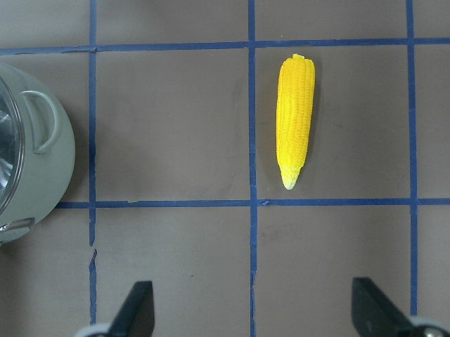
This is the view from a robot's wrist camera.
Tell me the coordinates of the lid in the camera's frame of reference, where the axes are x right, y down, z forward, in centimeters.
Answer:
(-23.5, 1.7, 35.2)
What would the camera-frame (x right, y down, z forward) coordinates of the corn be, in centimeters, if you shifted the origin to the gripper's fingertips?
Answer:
(8.4, -18.4, 27.7)
